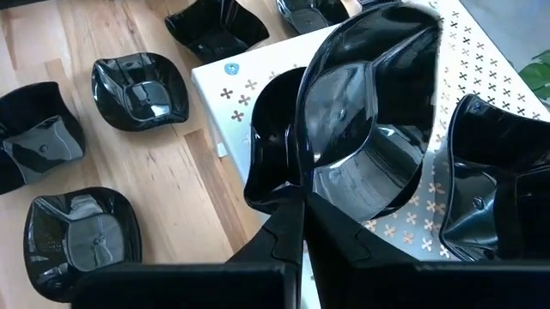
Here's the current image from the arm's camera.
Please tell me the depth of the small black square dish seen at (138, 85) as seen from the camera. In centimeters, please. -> 27.3 centimeters
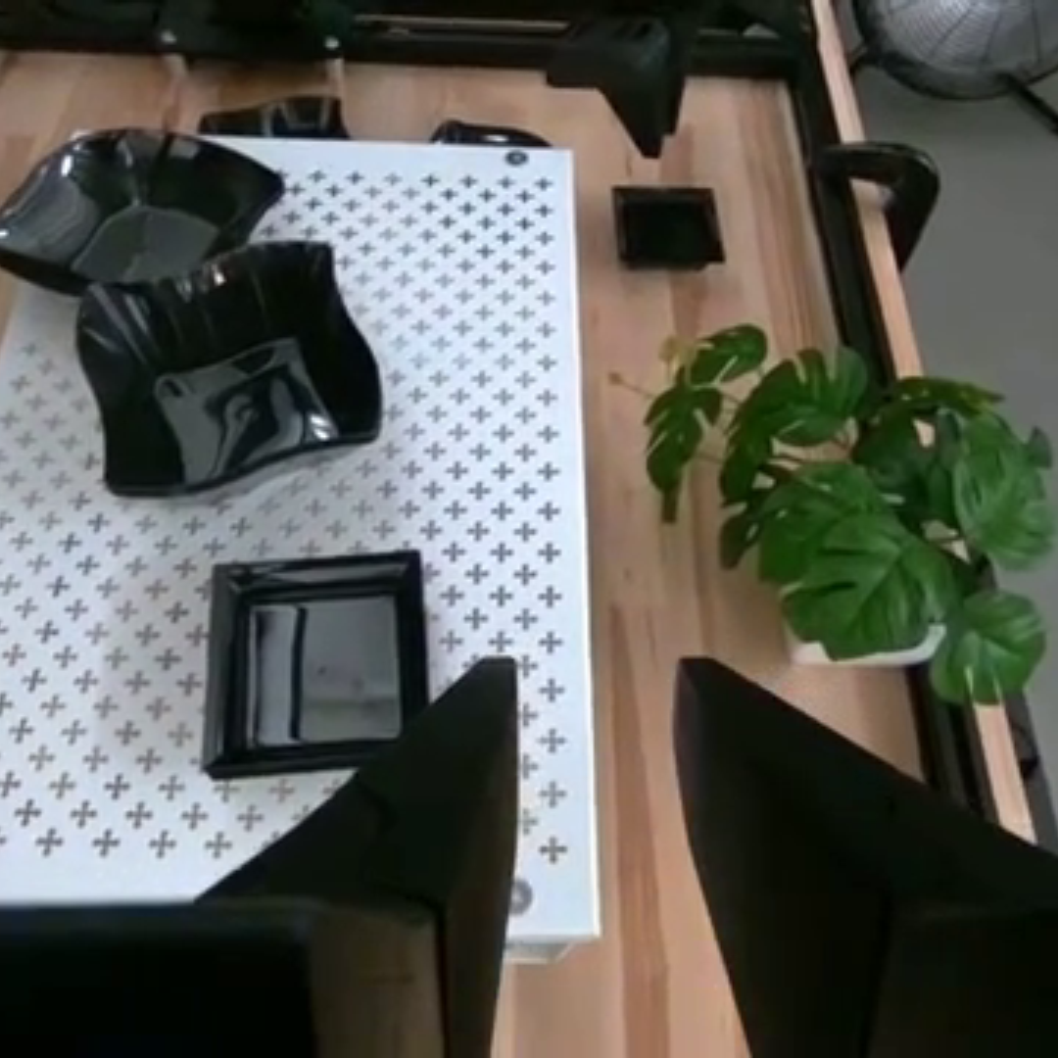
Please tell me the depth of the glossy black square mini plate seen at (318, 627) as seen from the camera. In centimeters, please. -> 28.4 centimeters
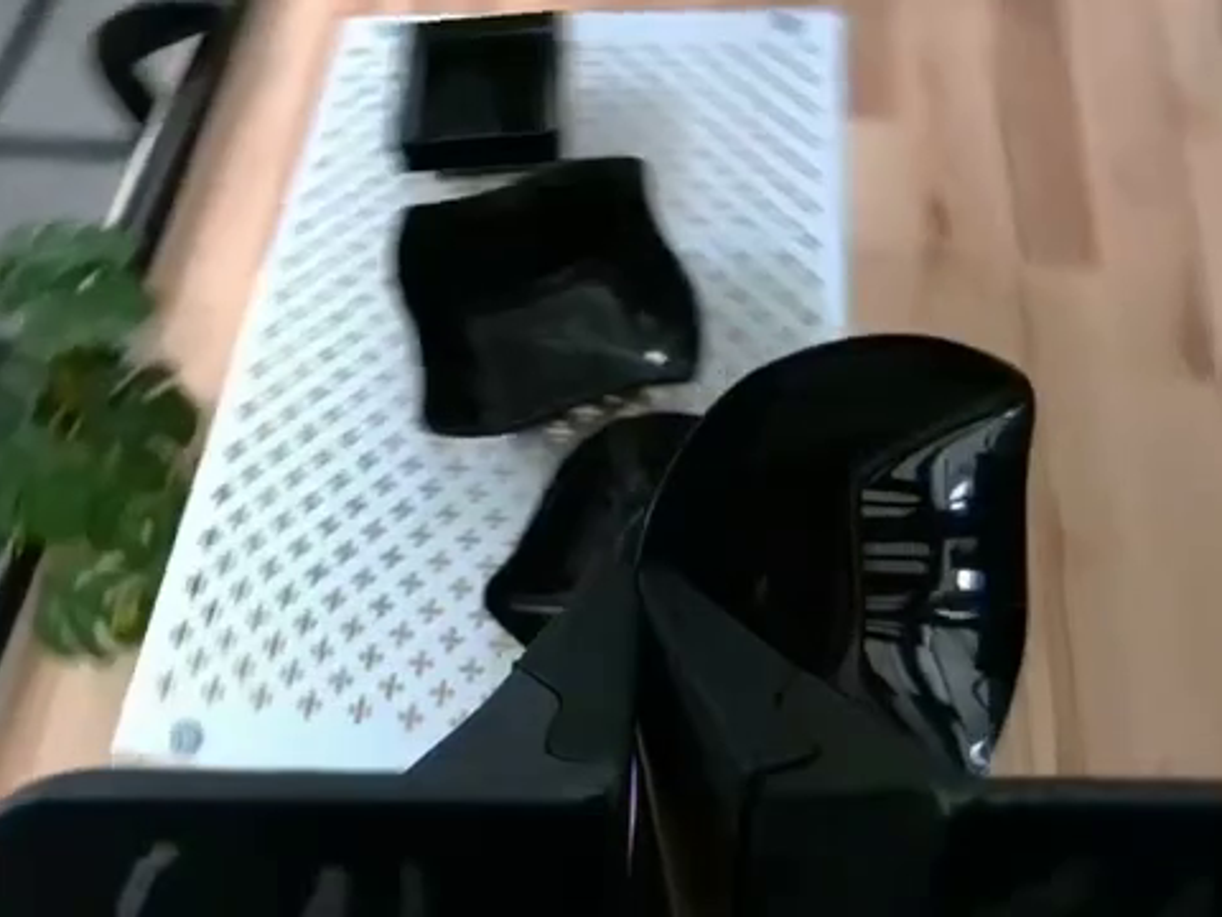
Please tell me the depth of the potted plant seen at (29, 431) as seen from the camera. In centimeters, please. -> 34.5 centimeters
